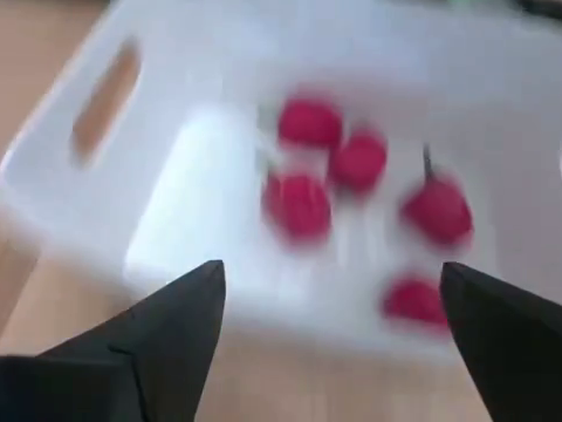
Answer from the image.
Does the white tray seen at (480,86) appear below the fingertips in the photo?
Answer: no
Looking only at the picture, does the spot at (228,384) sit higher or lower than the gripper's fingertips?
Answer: lower
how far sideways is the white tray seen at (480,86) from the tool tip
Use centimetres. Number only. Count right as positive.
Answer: 8.2
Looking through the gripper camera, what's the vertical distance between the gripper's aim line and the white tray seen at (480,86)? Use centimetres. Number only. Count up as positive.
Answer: 4.9
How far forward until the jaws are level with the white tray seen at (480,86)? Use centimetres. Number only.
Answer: 10.8
